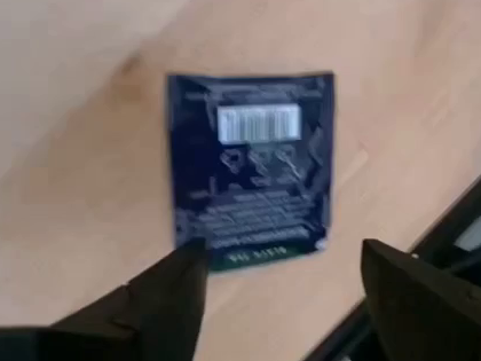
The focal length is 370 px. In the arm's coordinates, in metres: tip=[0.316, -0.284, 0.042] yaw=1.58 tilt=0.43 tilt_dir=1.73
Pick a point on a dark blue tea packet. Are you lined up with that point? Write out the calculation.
Dark blue tea packet: pixel (250, 166)
Going straight down, the gripper lands at: (237, 217)
Error right in the picture ≈ 0.005 m
Error up in the picture ≈ 0.020 m
Picture right, in the arm's axes = (cos(yaw), sin(yaw)) = (cos(1.58), sin(1.58)) = (-0.009, 1.000)
Picture up, in the arm's axes = (-sin(yaw), cos(yaw)) = (-1.000, -0.009)
Move = error right × picture right + error up × picture up = 0.005 × (-0.009, 1.000) + 0.020 × (-1.000, -0.009) = (-0.020, 0.005) m
Target = tip + move = (0.316, -0.284) + (-0.020, 0.005) = (0.296, -0.279) m
Distance to move = √((-0.020)² + 0.005²) = 0.021 m
Lined up (within 0.02 m)? 0.021 ≥ 0.02, so no
